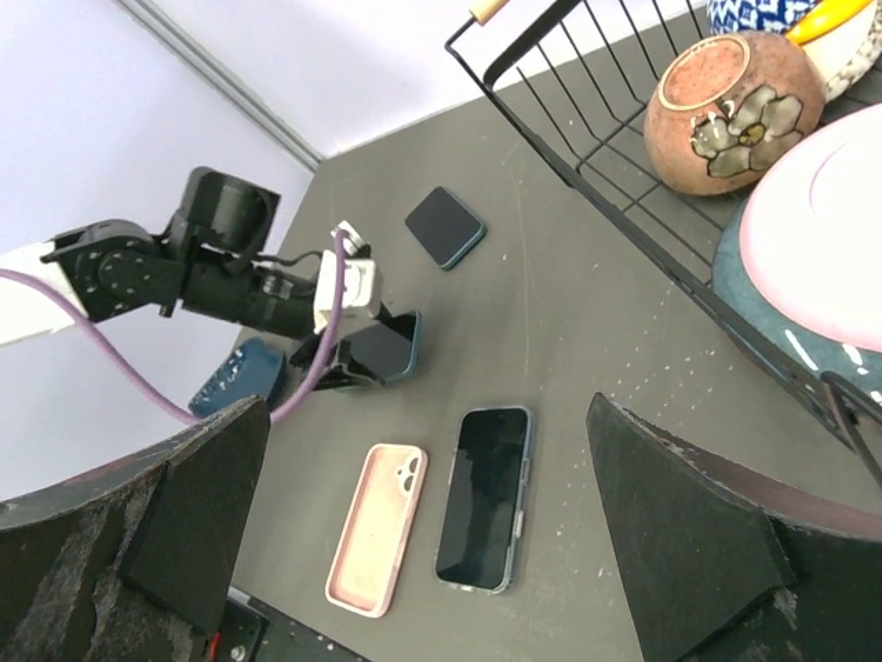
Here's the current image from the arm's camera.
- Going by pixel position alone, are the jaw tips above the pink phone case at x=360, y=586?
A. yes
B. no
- A. yes
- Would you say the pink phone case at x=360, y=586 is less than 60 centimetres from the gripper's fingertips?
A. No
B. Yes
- B. Yes
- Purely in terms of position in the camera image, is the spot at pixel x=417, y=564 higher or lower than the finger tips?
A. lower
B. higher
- A. lower
